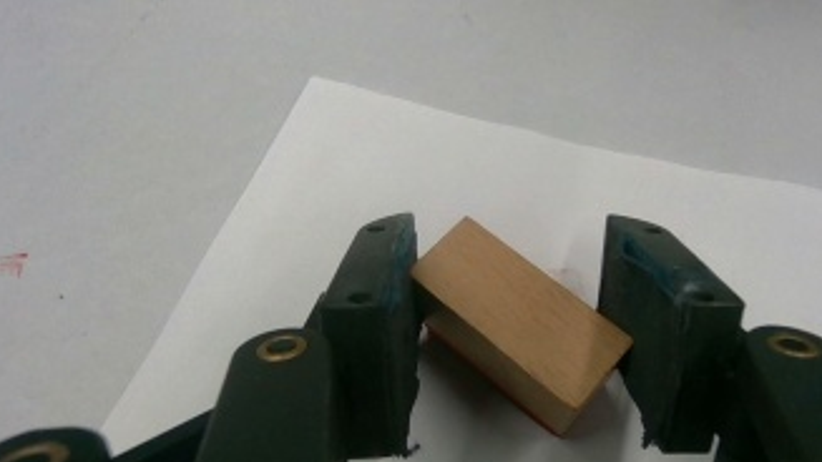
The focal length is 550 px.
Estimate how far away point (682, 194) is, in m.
0.123
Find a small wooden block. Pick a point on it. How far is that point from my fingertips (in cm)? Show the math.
Where the fingertips would meet: at (507, 275), depth ~ 10.8 cm
Small wooden block: at (519, 322), depth ~ 8.3 cm
Ahead = object depth - fingertip depth = 8.3 - 10.8 = -2.5 cm
Right of the fingertips ~ 0.1 cm
Down from the fingertips ~ 0.8 cm
Distance = sqrt(ahead**2 + right**2 + down**2) = sqrt((-2.5)**2 + 0.1**2 + 0.8**2) = 2.6 cm
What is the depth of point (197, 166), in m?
0.129
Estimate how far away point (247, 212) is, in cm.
12.3
